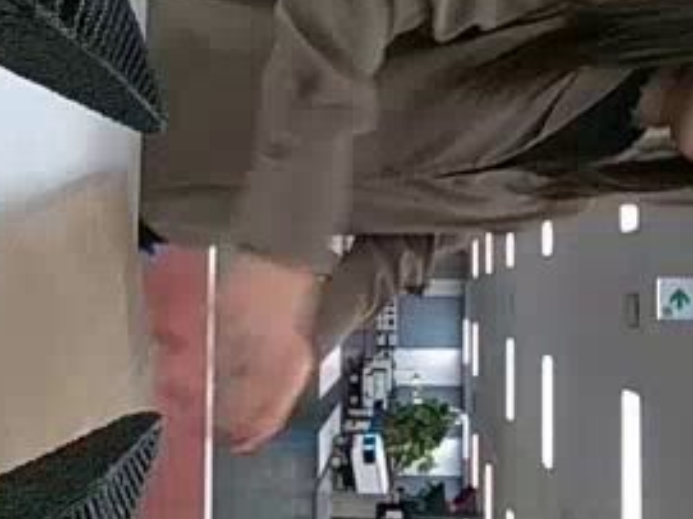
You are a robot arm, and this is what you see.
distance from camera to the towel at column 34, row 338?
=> Somewhere near 17.5 inches.
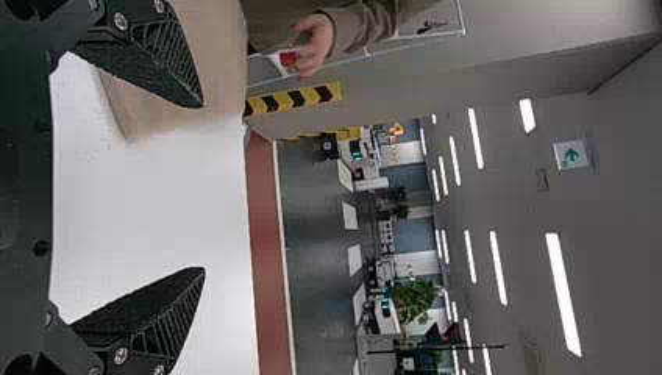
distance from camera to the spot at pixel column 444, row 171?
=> Somewhere near 366.8 inches.
